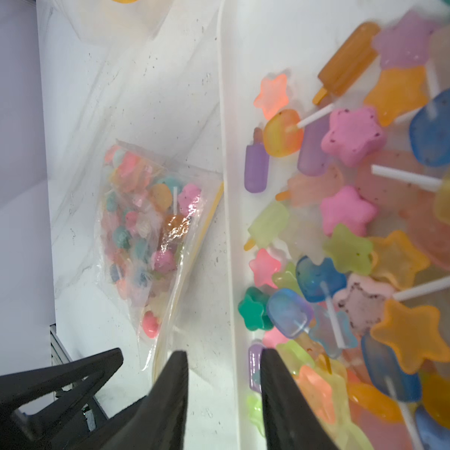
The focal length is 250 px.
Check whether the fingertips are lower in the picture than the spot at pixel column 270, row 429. no
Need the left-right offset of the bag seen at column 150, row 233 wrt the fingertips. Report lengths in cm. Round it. 6 centimetres to the left
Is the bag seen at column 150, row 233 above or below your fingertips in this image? above
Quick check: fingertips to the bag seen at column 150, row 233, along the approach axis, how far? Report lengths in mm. 133 millimetres
